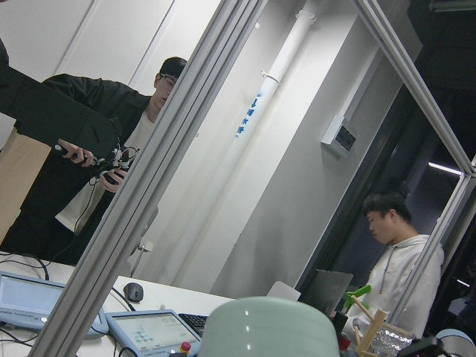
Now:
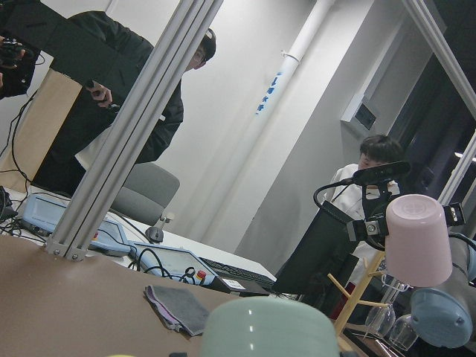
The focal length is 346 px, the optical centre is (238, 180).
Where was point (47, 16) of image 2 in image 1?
[9, 77]
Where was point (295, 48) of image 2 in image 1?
[275, 69]
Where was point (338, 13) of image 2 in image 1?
[318, 32]
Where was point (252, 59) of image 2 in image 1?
[231, 79]
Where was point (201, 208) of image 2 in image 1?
[181, 232]
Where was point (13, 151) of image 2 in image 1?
out of view
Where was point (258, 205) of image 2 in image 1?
[240, 231]
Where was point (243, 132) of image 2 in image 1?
[223, 152]
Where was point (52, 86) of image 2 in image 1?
[18, 150]
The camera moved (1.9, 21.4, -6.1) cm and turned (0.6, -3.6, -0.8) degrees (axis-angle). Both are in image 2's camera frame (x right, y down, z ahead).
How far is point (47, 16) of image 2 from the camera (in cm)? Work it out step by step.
Same point in image 1: (9, 77)
Lens distortion: small
With the camera's turn undone = (9, 77) rotated by (-0.6, 3.6, 0.8) degrees = (41, 82)
Parallax in y = 82 - 16 = 66 px
Pixels from centre = 82 - 180 = -98 px
Depth = (focal length * move down - pixels from centre * move ahead) / parallax = (346 * 21.4 - (-98) * (-6.1)) / 66 = (7404.4 - 597.8) / 66 = 6806.6 / 66 = 103.1 cm
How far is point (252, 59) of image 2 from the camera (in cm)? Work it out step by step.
Same point in image 1: (231, 79)
Lens distortion: small
With the camera's turn undone = (231, 79) rotated by (-0.6, 3.6, 0.8) degrees = (254, 83)
Parallax in y = 83 - 59 = 24 px
Pixels from centre = 83 - 180 = -97 px
Depth = (focal length * move down - pixels from centre * move ahead) / parallax = (346 * 21.4 - (-97) * (-6.1)) / 24 = (7404.4 - 591.7) / 24 = 6812.7 / 24 = 283.9 cm
